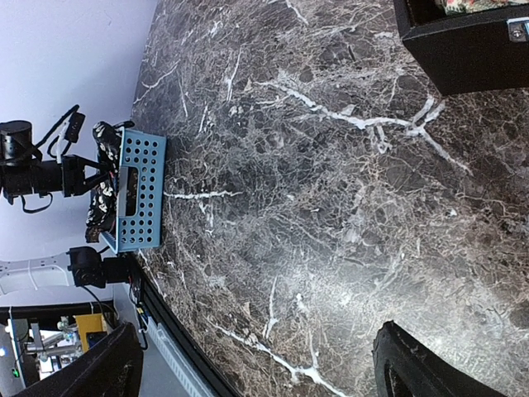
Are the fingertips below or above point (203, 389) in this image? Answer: Above
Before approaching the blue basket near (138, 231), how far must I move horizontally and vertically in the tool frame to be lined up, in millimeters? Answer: Left: 199 millimeters, then down: 152 millimeters
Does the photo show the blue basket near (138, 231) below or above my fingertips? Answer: Above
